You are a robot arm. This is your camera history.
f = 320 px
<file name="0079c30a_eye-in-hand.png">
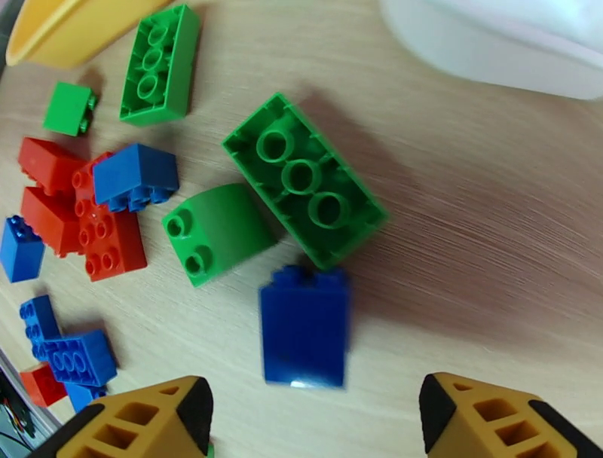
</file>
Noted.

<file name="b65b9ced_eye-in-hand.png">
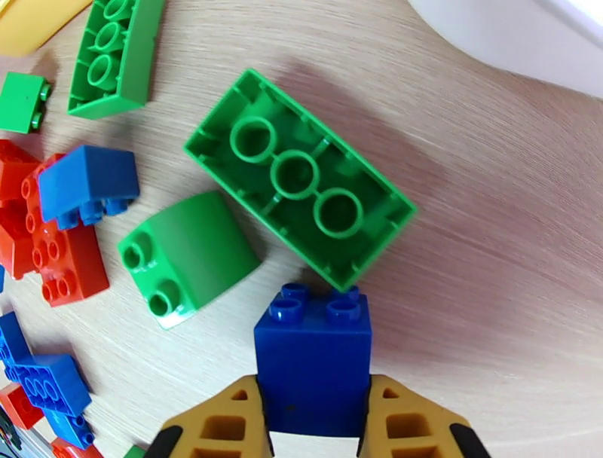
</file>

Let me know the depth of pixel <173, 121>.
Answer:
approx. 0.107 m
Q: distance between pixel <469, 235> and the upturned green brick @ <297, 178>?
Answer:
approx. 0.064 m
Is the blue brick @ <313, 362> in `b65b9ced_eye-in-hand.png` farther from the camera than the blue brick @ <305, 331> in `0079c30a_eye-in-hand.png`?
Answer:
no
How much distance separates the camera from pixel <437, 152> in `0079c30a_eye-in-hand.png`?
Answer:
approx. 0.125 m
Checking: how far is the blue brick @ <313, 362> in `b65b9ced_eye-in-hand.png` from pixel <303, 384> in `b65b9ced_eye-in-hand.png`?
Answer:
approx. 0.008 m
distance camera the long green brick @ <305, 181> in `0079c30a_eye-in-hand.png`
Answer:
approx. 0.118 m
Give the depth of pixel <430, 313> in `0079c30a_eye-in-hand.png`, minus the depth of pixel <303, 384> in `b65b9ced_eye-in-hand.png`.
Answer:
0.049 m
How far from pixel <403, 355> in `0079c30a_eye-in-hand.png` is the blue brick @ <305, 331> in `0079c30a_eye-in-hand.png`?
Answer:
approx. 0.055 m
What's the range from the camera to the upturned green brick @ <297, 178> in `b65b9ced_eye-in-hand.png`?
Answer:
approx. 0.091 m
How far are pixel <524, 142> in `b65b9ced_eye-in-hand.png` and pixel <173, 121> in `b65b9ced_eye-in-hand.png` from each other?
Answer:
approx. 0.135 m
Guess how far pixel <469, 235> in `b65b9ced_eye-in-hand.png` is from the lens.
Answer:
approx. 0.104 m
